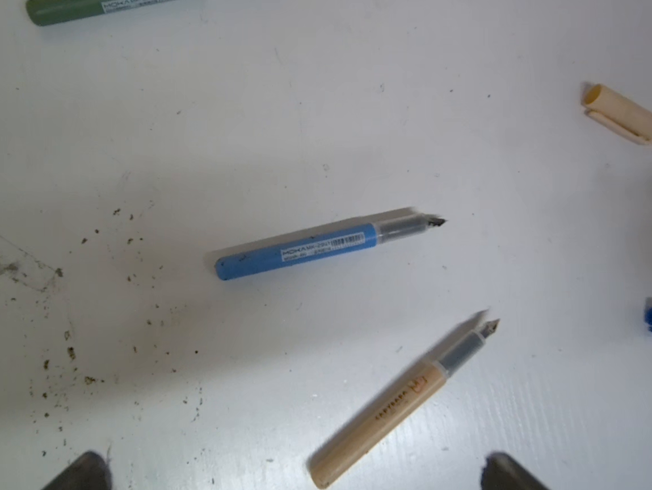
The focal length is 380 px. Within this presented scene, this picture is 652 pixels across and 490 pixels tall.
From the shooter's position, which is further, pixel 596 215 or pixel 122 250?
pixel 596 215

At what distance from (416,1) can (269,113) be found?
0.109m

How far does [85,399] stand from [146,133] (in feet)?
0.376

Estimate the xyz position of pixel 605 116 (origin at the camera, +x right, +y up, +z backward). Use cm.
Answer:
(17.1, 7.4, -25.2)

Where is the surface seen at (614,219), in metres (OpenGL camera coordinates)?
(0.178, 0.014, -0.252)

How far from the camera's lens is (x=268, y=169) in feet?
0.622

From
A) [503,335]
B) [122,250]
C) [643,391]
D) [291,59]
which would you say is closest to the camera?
[122,250]

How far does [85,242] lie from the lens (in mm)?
162

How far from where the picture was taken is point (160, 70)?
0.586ft

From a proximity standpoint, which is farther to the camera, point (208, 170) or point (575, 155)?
point (575, 155)

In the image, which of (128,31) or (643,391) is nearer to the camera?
(128,31)

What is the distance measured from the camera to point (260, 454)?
175mm

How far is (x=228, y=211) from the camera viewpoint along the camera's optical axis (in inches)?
7.16

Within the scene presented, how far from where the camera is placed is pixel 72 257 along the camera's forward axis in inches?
6.28

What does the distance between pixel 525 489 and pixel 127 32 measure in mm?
217

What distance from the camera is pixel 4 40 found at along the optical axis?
0.160m

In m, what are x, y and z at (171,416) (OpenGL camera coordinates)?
(-0.071, -0.073, -0.165)

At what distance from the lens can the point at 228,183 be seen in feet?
0.601

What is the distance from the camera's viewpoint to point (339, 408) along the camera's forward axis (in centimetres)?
18.9

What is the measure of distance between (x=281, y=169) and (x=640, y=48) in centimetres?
25.7

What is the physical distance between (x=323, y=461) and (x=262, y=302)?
77 mm

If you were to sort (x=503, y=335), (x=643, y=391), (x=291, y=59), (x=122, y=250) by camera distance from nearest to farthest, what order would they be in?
(x=122, y=250)
(x=291, y=59)
(x=503, y=335)
(x=643, y=391)

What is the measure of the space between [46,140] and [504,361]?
0.831ft
